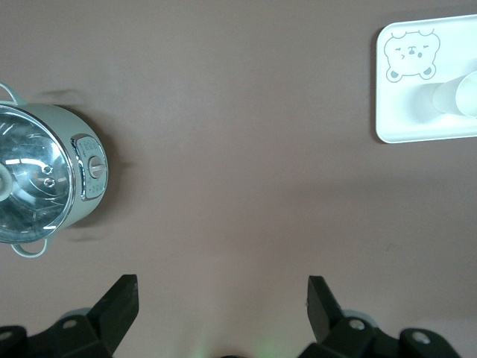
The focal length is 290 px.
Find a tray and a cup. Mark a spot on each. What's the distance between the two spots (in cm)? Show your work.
Tray: at (422, 54), depth ≈ 54.3 cm
Cup: at (455, 97), depth ≈ 50.2 cm
Gap in the image plane ≈ 9.9 cm
Depth gap = 54.3 - 50.2 = 4.1 cm
Straight-line distance = √(gap in the image plane² + depth gap²) = √(9.9² + 4.1²) = 10.7 cm
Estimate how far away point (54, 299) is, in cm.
68.3
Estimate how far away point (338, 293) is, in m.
0.655
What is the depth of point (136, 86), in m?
0.575
